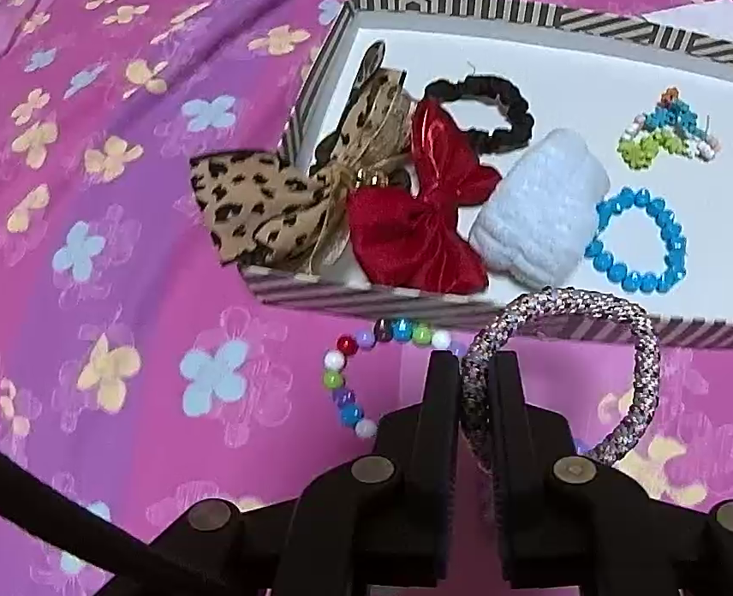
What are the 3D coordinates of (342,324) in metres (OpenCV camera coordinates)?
(-0.012, 0.013, 0.256)

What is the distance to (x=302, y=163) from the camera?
292 mm

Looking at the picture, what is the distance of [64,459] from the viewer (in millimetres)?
236

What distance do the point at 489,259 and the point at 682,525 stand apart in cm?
18.1

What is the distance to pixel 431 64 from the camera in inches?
12.99

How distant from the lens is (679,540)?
6.3 cm

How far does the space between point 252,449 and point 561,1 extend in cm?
40.0

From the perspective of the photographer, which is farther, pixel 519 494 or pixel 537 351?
pixel 537 351

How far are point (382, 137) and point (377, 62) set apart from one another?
1.60 inches

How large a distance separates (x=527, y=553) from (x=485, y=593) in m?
0.156

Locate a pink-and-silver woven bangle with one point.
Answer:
(562,369)

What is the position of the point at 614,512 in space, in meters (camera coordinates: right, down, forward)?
(0.034, 0.033, 0.066)

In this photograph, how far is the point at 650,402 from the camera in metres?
0.127

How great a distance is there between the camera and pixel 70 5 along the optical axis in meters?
0.439

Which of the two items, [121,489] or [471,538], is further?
[121,489]

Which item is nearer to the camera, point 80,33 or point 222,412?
point 222,412

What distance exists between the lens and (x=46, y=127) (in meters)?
0.324

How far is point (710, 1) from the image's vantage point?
36.2 cm
